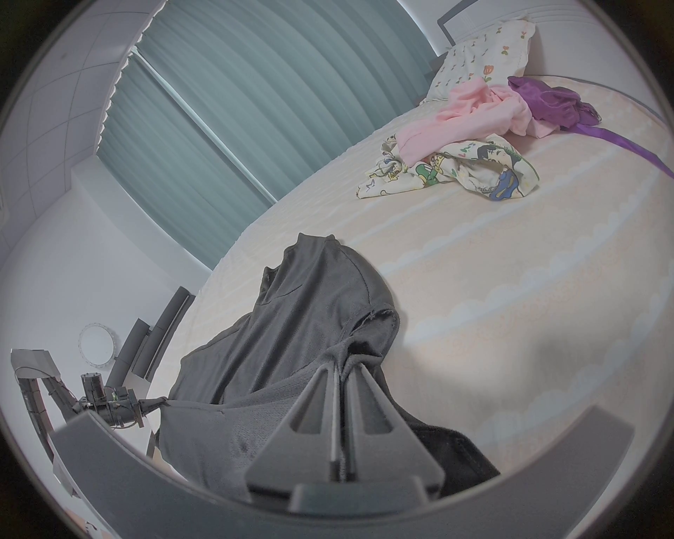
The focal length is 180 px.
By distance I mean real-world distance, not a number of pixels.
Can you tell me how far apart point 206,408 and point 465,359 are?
1.088 feet

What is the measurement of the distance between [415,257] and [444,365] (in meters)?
0.105

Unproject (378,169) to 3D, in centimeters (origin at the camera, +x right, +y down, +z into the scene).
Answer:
(8.3, -19.5, 32.4)

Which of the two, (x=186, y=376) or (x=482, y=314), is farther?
(x=186, y=376)

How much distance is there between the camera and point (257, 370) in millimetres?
192

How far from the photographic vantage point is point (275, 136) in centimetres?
121.4

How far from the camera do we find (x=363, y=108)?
3.489 feet

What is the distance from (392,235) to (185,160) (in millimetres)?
2100

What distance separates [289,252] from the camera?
356 millimetres

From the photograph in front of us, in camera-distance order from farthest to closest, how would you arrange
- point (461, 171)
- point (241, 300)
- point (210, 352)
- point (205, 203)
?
point (205, 203)
point (241, 300)
point (210, 352)
point (461, 171)

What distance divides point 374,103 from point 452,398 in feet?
5.299

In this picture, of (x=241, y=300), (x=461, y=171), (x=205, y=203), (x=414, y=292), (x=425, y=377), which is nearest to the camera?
(x=425, y=377)

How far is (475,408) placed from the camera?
0.071 metres

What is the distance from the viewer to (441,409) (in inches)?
3.25

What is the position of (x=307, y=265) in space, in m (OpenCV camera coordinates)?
(-0.045, -0.007, 0.282)

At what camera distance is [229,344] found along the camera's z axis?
276mm

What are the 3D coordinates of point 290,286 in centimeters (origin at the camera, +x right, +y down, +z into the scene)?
(-7.0, 2.5, 26.9)

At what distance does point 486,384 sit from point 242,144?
1840 mm

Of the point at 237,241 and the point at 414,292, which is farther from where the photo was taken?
the point at 237,241

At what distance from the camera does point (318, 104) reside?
104.7 cm

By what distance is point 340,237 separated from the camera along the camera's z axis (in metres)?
0.289

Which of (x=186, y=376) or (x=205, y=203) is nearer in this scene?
(x=186, y=376)

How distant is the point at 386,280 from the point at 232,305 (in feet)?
1.317
